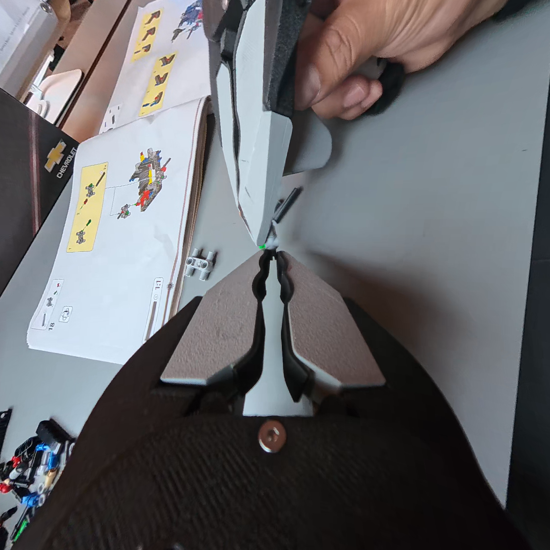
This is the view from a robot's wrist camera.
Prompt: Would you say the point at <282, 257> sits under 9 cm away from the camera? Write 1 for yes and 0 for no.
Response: 0

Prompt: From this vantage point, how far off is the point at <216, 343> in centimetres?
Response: 7.5 cm.

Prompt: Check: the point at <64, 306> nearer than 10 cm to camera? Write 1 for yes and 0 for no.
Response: 0

